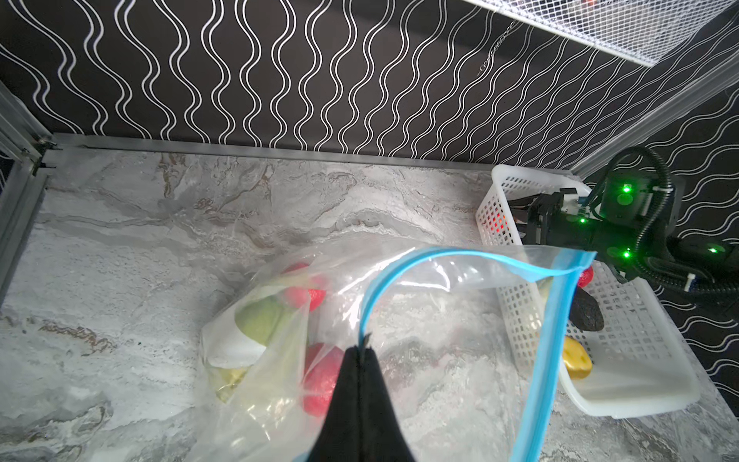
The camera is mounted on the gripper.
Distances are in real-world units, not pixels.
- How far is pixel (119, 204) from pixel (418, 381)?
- about 45.3 cm
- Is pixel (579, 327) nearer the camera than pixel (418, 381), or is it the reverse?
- pixel (418, 381)
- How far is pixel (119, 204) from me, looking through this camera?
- about 33.6 cm
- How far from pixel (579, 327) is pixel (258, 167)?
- about 61.9 cm
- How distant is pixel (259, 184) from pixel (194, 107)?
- about 14.0 cm
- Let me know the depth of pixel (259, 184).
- about 41.5 cm
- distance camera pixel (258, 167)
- about 42.8 cm
